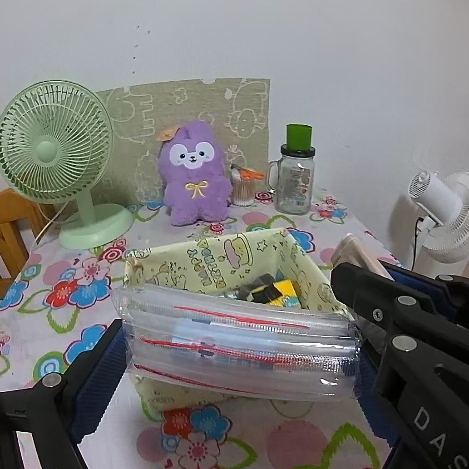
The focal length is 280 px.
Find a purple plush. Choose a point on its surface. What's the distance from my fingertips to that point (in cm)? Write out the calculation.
Where the fingertips would meet: at (233, 319), depth ≈ 13.1 cm
Purple plush: at (191, 160), depth ≈ 53.3 cm
Forward = object depth - fingertip depth = 53.3 - 13.1 = 40.2 cm
Right of the fingertips ≈ -8.4 cm
Down from the fingertips ≈ -20.8 cm
Total distance = √(forward² + right² + down²) = √(40.2² + (-8.4)² + (-20.8)²) = 46.0 cm
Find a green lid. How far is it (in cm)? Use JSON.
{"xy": [297, 133], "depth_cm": 50.2}
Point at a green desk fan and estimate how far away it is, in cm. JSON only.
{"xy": [52, 139], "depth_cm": 33.6}
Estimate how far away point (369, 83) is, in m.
0.580
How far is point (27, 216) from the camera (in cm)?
57.1
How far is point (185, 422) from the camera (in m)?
0.234
